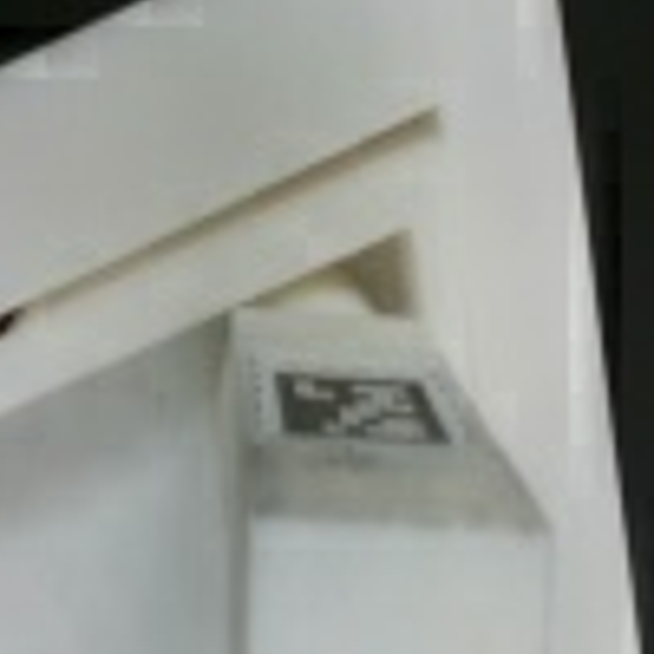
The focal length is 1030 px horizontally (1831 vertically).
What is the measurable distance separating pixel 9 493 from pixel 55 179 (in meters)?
0.045

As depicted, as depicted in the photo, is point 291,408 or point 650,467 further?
point 650,467

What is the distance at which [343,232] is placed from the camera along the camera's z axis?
160mm

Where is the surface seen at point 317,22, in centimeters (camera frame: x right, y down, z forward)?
(-0.2, -2.6, 15.7)

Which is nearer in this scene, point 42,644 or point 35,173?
point 35,173

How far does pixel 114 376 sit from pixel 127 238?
0.106 ft

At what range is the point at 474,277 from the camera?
16.2cm

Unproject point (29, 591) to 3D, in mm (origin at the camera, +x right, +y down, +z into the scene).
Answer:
(-55, 27, 187)

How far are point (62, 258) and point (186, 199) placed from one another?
0.77 inches

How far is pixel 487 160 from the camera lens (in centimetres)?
16.1

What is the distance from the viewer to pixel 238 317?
6.24 inches

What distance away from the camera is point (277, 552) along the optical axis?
99 millimetres

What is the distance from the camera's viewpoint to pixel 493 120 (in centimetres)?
16.0

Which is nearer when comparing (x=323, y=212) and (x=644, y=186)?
(x=323, y=212)

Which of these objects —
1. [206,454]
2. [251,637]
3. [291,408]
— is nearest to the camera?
[251,637]

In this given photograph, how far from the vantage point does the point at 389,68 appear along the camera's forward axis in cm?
15.8

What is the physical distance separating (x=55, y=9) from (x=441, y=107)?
69 millimetres

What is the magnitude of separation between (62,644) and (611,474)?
0.323 feet

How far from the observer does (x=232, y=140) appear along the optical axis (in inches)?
6.18

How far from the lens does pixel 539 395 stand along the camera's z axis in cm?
16.5

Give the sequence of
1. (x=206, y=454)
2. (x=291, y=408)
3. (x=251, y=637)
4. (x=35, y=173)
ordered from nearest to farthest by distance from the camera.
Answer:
(x=251, y=637), (x=291, y=408), (x=35, y=173), (x=206, y=454)

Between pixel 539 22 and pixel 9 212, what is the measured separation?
0.269 feet

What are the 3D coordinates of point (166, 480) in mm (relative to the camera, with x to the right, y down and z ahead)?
(-29, 16, 188)
